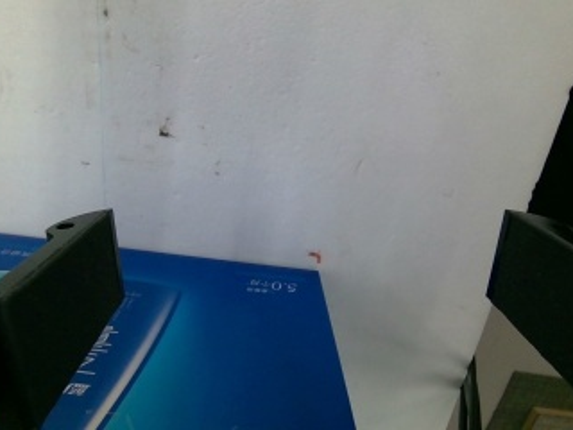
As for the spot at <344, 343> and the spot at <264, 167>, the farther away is the spot at <344, 343>.
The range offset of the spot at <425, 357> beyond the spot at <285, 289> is 7.0 cm.
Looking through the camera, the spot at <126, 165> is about 25.6 cm away.
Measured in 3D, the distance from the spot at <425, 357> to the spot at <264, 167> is 20.9 cm.
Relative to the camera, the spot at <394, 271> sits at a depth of 29.5 cm.
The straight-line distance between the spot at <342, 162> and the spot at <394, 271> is 9.5 cm.
